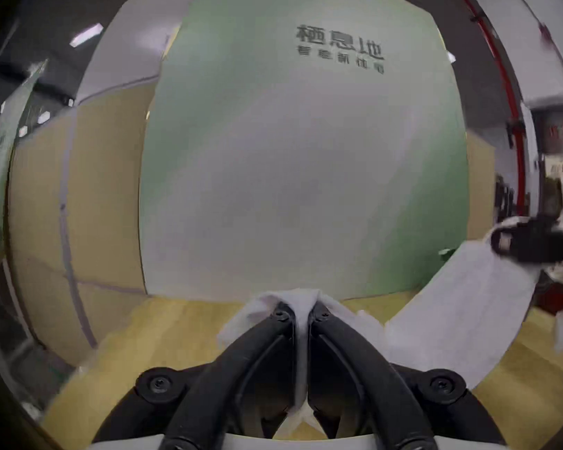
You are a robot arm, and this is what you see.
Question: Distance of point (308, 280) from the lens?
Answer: 53.0 cm.

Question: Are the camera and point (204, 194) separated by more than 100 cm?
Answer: No.

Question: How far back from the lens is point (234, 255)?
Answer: 50.9 cm.

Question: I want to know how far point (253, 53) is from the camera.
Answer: 42.9 cm.

